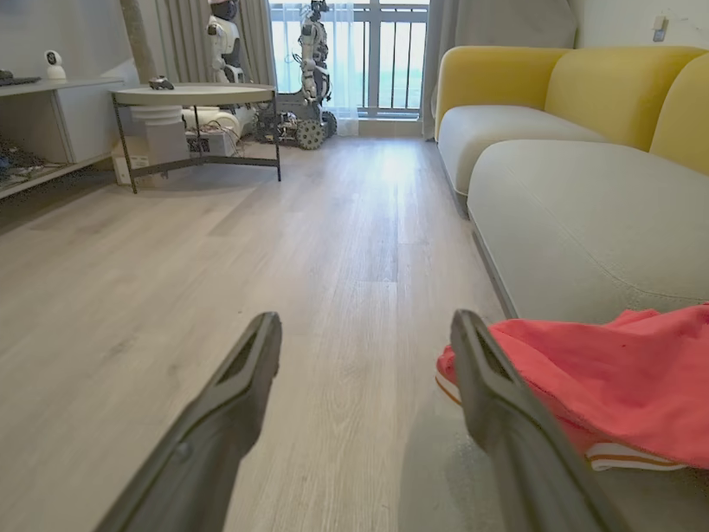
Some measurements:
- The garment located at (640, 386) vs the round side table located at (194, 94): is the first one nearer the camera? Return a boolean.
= True
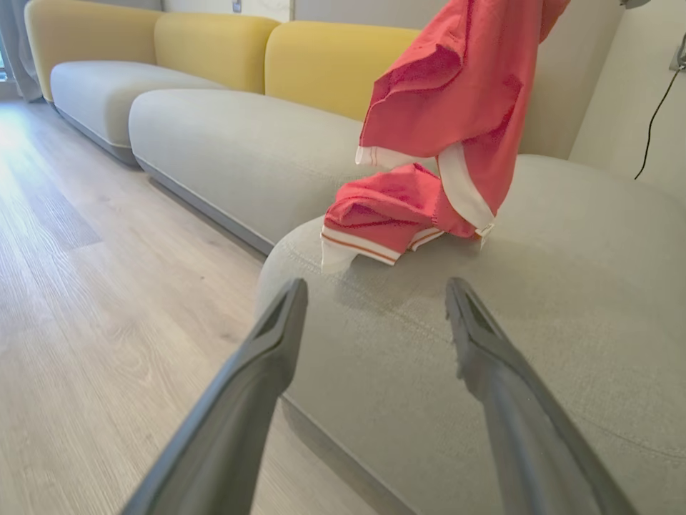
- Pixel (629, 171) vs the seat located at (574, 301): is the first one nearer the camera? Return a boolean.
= False
